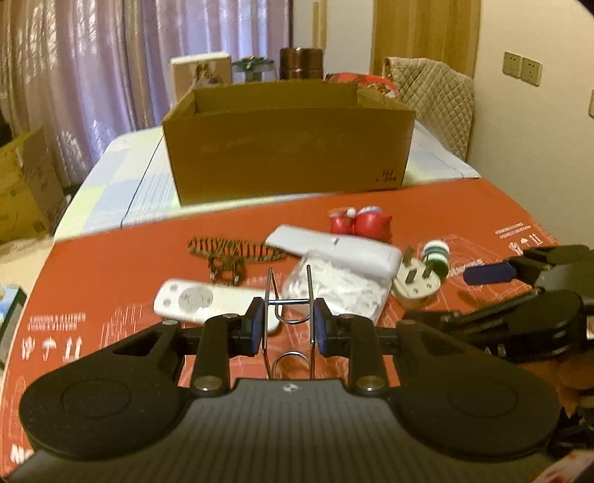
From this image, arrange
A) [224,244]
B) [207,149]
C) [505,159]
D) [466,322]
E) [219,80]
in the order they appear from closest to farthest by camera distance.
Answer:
[466,322] < [224,244] < [207,149] < [219,80] < [505,159]

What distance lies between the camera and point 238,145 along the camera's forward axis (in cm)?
31.9

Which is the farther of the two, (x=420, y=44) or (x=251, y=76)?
(x=420, y=44)

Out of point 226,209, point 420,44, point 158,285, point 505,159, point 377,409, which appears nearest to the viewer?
point 377,409

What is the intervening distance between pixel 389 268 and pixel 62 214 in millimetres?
1317

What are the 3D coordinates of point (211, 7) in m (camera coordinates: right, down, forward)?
(-0.398, -1.161, 1.004)

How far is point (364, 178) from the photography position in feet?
1.255

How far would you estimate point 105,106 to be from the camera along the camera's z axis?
3.781ft

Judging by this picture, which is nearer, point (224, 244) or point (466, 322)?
point (466, 322)

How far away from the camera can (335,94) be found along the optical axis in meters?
0.486

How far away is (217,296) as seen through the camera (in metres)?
0.231

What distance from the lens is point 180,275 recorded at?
0.269 meters

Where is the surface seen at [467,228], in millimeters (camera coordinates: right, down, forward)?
(251, -11, 333)

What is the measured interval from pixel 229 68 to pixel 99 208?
0.394 metres

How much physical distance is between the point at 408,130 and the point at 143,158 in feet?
1.613

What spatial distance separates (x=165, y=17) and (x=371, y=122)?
1363 millimetres

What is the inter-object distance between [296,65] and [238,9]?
927 millimetres

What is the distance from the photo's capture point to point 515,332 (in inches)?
3.75

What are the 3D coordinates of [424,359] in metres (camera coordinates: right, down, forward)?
(0.038, 0.035, 0.066)

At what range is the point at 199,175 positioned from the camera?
337mm

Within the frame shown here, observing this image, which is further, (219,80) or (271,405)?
(219,80)

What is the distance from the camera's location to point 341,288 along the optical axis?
8.96 inches

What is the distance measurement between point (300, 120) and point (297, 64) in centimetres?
36.5
